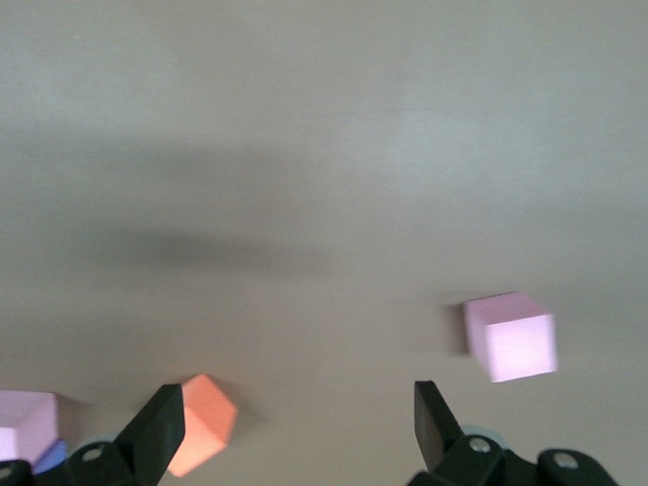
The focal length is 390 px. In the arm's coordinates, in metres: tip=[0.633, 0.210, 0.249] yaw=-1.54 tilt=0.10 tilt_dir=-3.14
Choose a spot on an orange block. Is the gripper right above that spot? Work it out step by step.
Orange block: at (210, 412)
Where the gripper would land: (314, 249)
Offset right in the picture ≈ -0.114 m
Offset up in the picture ≈ -0.169 m
Picture right, in the arm's axes = (cos(yaw), sin(yaw)) = (cos(-1.54), sin(-1.54)) = (0.031, -1.000)
Picture up, in the arm's axes = (-sin(yaw), cos(yaw)) = (1.000, 0.031)
Move = offset right * picture right + offset up * picture up = -0.114 * (0.031, -1.000) + (-0.169) * (1.000, 0.031) = (-0.173, 0.109) m
Target = tip + move = (0.633, 0.210) + (-0.173, 0.109) = (0.460, 0.319) m
Length of the move = sqrt((-0.173)^2 + 0.109^2) = 0.204 m
Lined up (within 0.02 m)? 0.204 >= 0.02, so no
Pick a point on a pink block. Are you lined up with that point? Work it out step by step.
Pink block: at (511, 334)
Where the gripper would land: (314, 249)
Offset right in the picture ≈ 0.188 m
Offset up in the picture ≈ -0.073 m
Picture right, in the arm's axes = (cos(yaw), sin(yaw)) = (cos(-1.54), sin(-1.54)) = (0.031, -1.000)
Picture up, in the arm's axes = (-sin(yaw), cos(yaw)) = (1.000, 0.031)
Move = offset right * picture right + offset up * picture up = 0.188 * (0.031, -1.000) + (-0.073) * (1.000, 0.031) = (-0.067, -0.190) m
Target = tip + move = (0.633, 0.210) + (-0.067, -0.190) = (0.566, 0.020) m
Length of the move = sqrt((-0.067)^2 + (-0.190)^2) = 0.201 m
Lined up (within 0.02 m)? 0.201 >= 0.02, so no
